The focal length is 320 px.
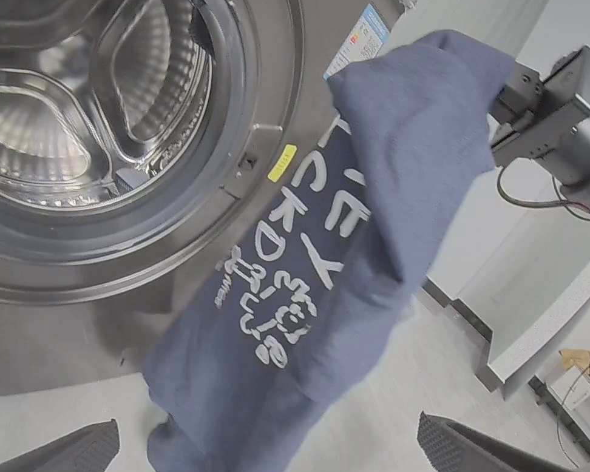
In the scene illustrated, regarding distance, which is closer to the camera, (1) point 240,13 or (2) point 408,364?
(1) point 240,13

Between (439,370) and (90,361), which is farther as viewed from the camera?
(439,370)

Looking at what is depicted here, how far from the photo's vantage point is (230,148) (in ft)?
1.191

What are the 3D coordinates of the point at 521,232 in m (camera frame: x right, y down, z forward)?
(1.747, -0.056, 2.163)

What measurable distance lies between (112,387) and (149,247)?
0.330 metres

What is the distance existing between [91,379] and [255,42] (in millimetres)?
565

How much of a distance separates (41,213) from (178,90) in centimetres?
36.1

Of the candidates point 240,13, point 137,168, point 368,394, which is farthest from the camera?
point 368,394

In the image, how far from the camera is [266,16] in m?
0.287

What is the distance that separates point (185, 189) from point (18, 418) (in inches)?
17.73

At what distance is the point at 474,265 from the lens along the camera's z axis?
2280 mm

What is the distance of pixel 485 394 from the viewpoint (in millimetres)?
1454

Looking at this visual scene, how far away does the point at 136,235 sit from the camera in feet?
1.139

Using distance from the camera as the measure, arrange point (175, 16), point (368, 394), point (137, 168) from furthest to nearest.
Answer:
point (368, 394), point (137, 168), point (175, 16)

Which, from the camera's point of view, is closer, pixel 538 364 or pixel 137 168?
pixel 137 168

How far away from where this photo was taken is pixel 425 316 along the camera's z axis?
6.174ft

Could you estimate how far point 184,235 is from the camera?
39.8cm

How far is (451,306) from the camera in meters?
2.522

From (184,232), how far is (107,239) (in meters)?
0.102

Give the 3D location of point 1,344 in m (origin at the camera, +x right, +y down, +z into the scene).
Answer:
(-0.372, 0.132, 0.283)

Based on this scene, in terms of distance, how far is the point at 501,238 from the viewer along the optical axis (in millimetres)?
2180

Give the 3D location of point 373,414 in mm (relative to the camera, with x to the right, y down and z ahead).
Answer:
(244, 524, 842)

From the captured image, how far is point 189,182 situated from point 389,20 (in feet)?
1.118
